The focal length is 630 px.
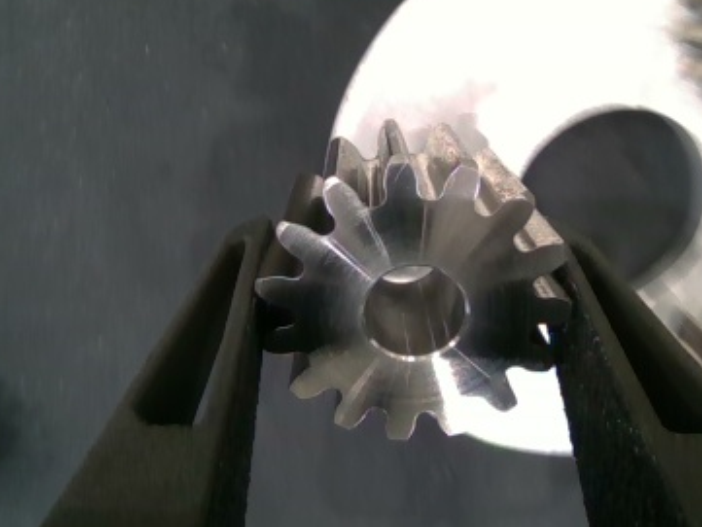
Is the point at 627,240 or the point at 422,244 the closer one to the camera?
the point at 422,244

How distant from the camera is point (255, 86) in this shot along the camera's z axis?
0.15 m

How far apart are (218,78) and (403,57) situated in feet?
0.15

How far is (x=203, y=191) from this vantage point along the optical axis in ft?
0.53

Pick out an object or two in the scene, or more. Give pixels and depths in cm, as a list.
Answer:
- larger gear (399, 306): 10.8 cm

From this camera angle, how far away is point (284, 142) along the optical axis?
15.7 centimetres

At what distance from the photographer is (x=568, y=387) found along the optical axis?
10.0 cm

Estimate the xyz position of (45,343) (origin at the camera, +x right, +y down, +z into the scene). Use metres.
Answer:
(-0.085, 0.022, 0.175)

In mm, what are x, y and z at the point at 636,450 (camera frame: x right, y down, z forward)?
(35, 23, 78)

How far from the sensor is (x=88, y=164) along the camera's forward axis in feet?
0.52

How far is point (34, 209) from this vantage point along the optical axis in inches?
6.38

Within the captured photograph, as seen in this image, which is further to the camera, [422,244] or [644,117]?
[644,117]

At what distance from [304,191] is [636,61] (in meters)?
0.09

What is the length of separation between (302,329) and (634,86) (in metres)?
0.10

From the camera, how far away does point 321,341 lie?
0.10 meters

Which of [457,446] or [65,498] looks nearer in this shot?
[65,498]

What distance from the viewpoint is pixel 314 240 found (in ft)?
0.32
